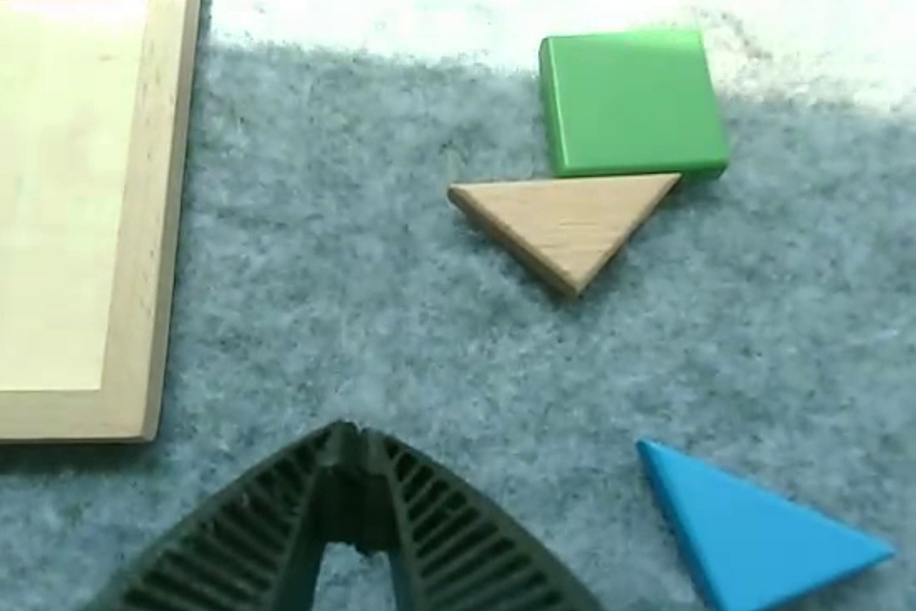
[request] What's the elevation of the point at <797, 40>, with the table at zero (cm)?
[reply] It's 0.0 cm up.
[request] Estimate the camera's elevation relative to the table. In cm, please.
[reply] The camera is at 15.2 cm.
